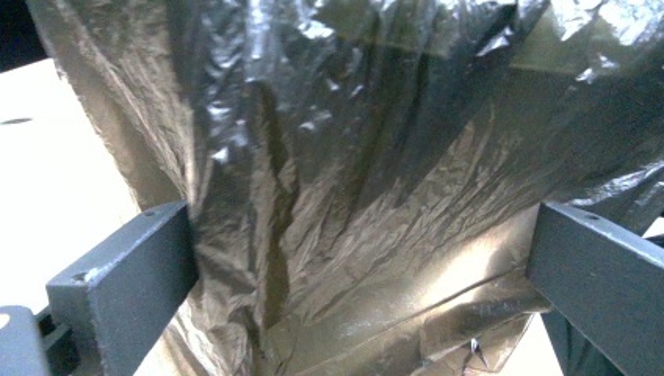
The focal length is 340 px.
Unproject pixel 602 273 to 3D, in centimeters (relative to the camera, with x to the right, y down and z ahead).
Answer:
(5.5, 1.7, 6.9)

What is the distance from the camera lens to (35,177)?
0.281 m

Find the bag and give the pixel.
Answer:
[353, 179]

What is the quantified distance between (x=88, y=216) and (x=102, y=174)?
2.17 inches

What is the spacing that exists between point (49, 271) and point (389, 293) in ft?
0.780

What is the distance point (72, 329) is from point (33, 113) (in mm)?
417

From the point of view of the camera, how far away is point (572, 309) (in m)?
0.076

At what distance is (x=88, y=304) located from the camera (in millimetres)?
52

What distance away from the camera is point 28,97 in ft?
1.231

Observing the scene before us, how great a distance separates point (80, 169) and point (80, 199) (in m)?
0.042

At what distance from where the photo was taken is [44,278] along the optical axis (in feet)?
0.700

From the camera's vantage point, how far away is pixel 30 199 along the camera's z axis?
0.859 feet

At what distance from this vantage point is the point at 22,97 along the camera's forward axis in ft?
1.224

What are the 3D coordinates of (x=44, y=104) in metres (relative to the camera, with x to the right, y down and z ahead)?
(-0.317, -0.093, 0.371)

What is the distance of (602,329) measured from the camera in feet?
0.230

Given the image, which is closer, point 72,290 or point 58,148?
point 72,290
